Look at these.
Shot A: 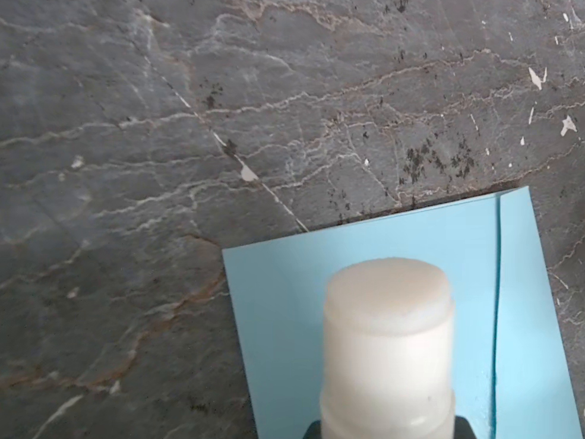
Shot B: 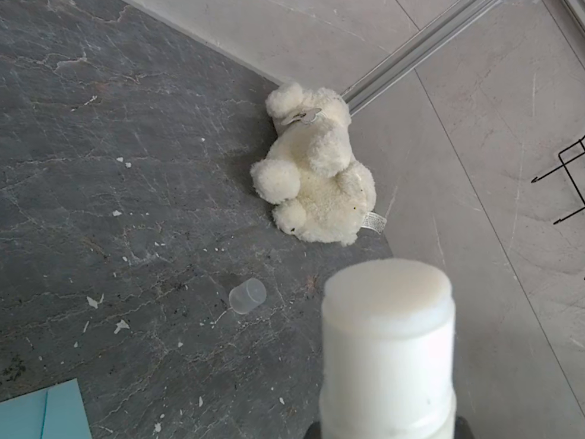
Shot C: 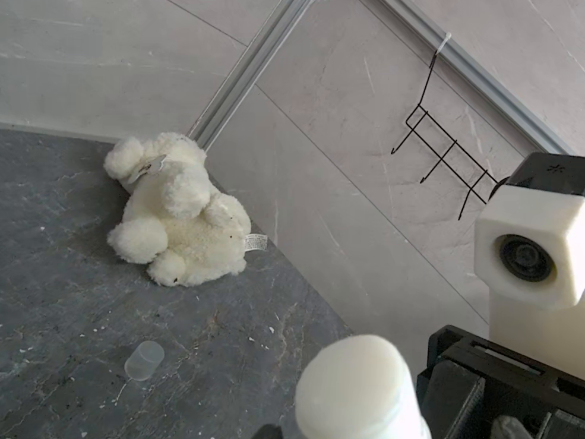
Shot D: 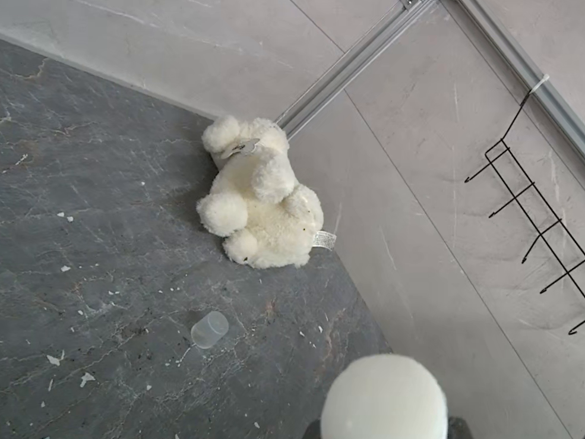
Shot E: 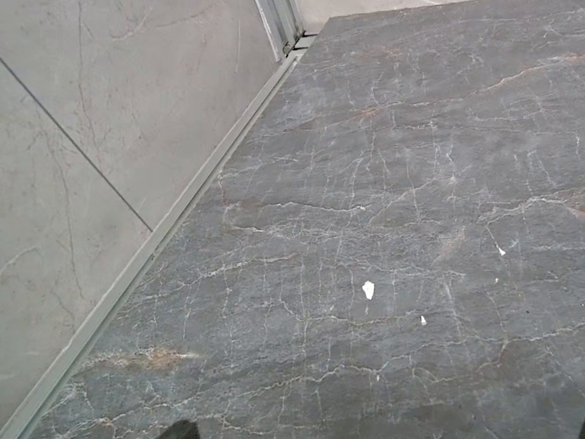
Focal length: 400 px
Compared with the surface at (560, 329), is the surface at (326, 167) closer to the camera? no
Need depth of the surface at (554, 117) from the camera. 230mm from the camera.
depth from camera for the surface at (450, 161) Estimated at 241mm.
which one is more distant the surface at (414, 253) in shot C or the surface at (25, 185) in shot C Farther: the surface at (414, 253) in shot C
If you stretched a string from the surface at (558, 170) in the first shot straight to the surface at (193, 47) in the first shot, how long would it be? My estimate is 141mm.
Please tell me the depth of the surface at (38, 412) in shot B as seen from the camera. About 272mm from the camera.
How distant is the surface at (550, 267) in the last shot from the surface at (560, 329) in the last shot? About 32mm, straight-line.
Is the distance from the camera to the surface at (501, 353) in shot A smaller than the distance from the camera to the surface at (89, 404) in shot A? no
